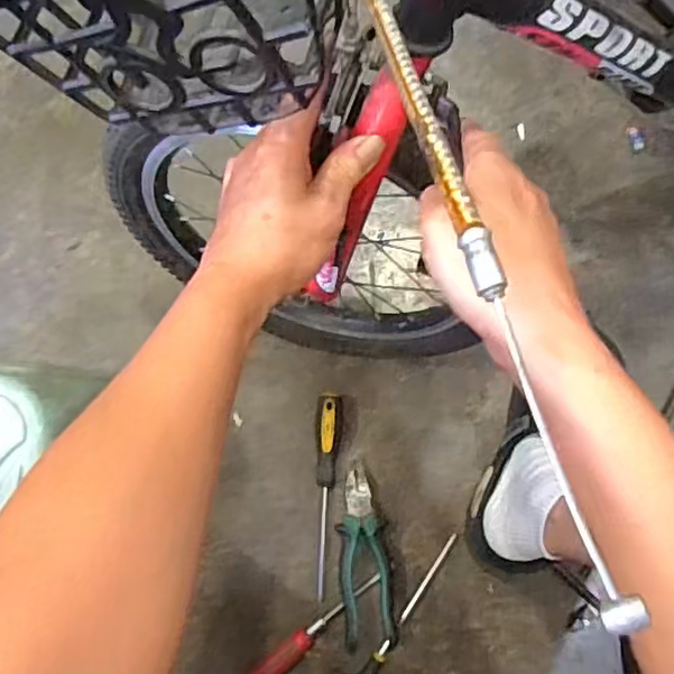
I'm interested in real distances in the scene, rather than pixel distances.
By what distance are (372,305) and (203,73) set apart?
42.7 centimetres

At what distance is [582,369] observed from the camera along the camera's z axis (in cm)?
30.7

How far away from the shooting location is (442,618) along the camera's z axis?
29.57 inches

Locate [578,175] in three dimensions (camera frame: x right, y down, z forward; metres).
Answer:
(0.290, -0.194, 0.848)

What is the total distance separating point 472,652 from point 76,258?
2.091 ft

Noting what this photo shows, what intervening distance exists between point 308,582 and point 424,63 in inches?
21.91

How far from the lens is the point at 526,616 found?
2.390 feet

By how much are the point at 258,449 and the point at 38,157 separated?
470mm

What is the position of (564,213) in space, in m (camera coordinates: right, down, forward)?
(0.274, -0.148, 0.848)

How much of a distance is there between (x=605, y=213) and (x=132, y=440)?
69.9cm

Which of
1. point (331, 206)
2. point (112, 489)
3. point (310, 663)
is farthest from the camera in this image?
point (310, 663)

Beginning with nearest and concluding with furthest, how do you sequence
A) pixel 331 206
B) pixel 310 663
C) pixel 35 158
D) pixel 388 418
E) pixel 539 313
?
pixel 539 313 < pixel 331 206 < pixel 310 663 < pixel 388 418 < pixel 35 158

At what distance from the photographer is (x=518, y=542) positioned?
676 millimetres

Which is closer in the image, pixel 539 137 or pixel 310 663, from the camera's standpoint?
pixel 310 663

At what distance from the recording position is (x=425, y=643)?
0.75 metres

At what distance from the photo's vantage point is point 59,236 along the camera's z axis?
2.868 feet

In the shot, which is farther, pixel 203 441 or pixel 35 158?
pixel 35 158

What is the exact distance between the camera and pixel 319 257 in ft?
1.31

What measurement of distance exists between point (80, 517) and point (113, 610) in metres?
0.04

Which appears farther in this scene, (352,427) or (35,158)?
(35,158)

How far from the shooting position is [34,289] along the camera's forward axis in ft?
2.85

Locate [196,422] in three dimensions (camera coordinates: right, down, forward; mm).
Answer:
(-64, 39, 322)

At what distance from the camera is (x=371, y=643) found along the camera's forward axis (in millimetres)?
743
